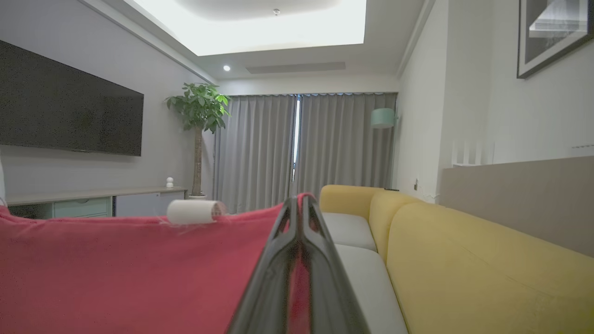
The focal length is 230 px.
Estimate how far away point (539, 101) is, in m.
0.984
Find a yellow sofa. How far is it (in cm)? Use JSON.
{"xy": [464, 259], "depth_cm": 50.4}
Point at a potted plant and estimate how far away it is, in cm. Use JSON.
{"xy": [199, 106], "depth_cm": 305.3}
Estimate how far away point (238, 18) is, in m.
2.582
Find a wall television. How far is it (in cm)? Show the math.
Pixel: (65, 111)
Edges: (65, 150), (73, 67)
Size in the image = sqrt((73 - 65)^2 + (150 - 67)^2) = 83 px
True size ≈ 71.1 cm
Distance = focal length * true size / size in the image = 230 * 71.1 / 83 = 197.0 cm
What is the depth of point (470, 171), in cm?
109.3
